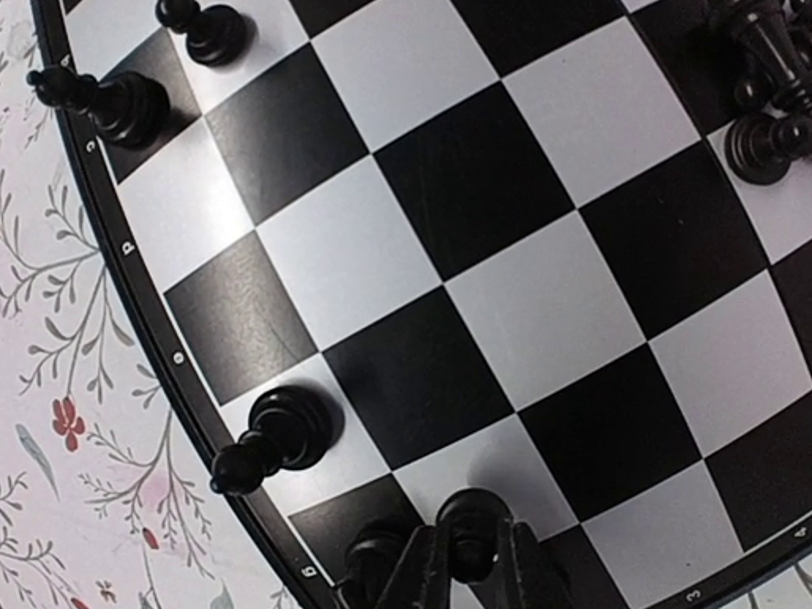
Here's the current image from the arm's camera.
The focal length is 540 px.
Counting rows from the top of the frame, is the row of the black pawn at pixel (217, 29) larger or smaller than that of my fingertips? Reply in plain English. The row number is smaller for the black pawn at pixel (217, 29).
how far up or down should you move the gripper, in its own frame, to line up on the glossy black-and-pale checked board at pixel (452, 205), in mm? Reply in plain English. The up/down offset of the glossy black-and-pale checked board at pixel (452, 205) from the tool axis, in the gripper's frame, is 52 millimetres up.
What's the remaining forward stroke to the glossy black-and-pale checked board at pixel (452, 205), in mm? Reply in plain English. The forward distance from the fingertips along the tool axis to the glossy black-and-pale checked board at pixel (452, 205) is 44 millimetres.
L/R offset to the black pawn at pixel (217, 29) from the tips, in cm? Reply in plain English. The lateral shift required before the jaws line up with the black pawn at pixel (217, 29) is 5.8 centimetres left.
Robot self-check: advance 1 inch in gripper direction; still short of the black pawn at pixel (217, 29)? Yes.
